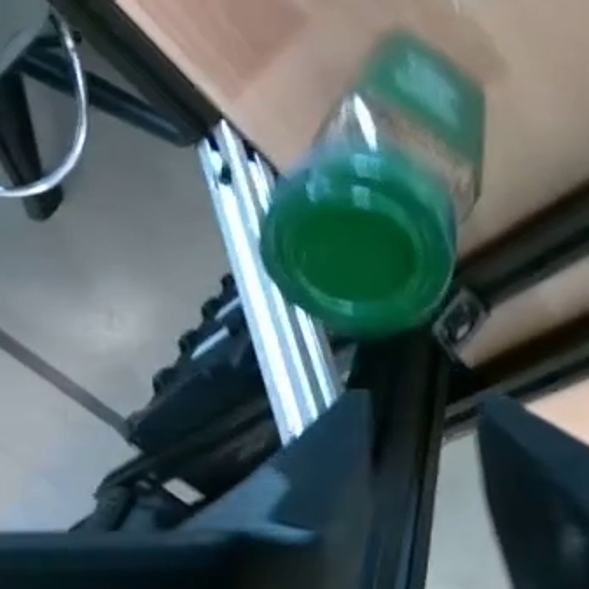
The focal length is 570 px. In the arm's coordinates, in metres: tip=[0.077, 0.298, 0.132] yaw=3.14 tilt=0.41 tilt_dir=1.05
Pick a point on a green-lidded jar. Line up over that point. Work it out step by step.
Green-lidded jar: pixel (380, 194)
Spot straight below the gripper: (452, 271)
Offset right in the picture ≈ -0.019 m
Offset up in the picture ≈ 0.020 m
Picture right, in the arm's axes = (cos(yaw), sin(yaw)) = (cos(3.14), sin(3.14)) = (-1.000, 0.002)
Picture up, in the arm's axes = (-sin(yaw), cos(yaw)) = (-0.002, -1.000)
Move = offset right · picture right + offset up · picture up = -0.019 · (-1.000, 0.002) + 0.020 · (-0.002, -1.000) = (0.019, -0.020) m
Goal = tip + move = (0.077, 0.298) + (0.019, -0.020) = (0.096, 0.278) m
Distance to move = √(0.019² + (-0.020)²) = 0.028 m
Already lined up (within 0.02 m)? 0.028 ≥ 0.02, so no
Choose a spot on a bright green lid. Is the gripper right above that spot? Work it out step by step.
Bright green lid: pixel (359, 224)
Spot straight below the gripper: (452, 271)
Offset right in the picture ≈ -0.024 m
Offset up in the picture ≈ 0.012 m
Picture right, in the arm's axes = (cos(yaw), sin(yaw)) = (cos(3.14), sin(3.14)) = (-1.000, 0.002)
Picture up, in the arm's axes = (-sin(yaw), cos(yaw)) = (-0.002, -1.000)
Move = offset right · picture right + offset up · picture up = -0.024 · (-1.000, 0.002) + 0.012 · (-0.002, -1.000) = (0.024, -0.012) m
Goal = tip + move = (0.077, 0.298) + (0.024, -0.012) = (0.101, 0.286) m
Distance to move = √(0.024² + (-0.012)²) = 0.027 m
Lined up (within 0.02 m)? 0.027 ≥ 0.02, so no
